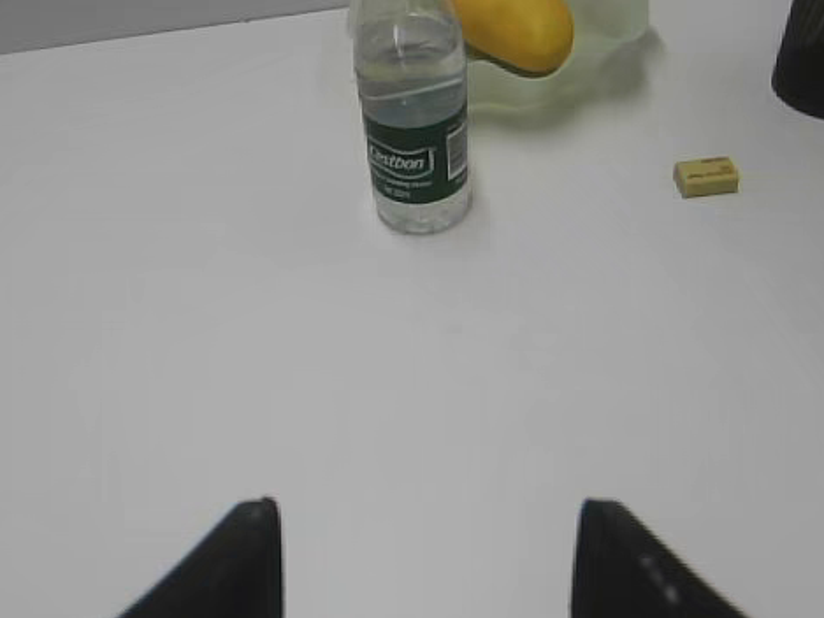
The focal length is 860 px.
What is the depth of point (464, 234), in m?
0.51
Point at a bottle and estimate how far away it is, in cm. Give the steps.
Position in the image: (412, 64)
Edges: (360, 87), (467, 85)
Apparent size = √((467 − 360)² + (87 − 85)²) = 107 px
Physical size ≈ 5.7 cm
Distance from the camera = focal length × physical size ÷ apparent size = 860 × 5.7 ÷ 107 = 45.8 cm
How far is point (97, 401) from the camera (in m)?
0.45
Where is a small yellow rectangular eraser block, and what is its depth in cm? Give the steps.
Position in the image: (712, 176)
Edges: (675, 180), (736, 173)
Apparent size = √((736 − 675)² + (180 − 173)²) = 61 px
Physical size ≈ 3.5 cm
Distance from the camera = focal length × physical size ÷ apparent size = 860 × 3.5 ÷ 61 = 49.3 cm
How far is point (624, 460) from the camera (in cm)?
40.0
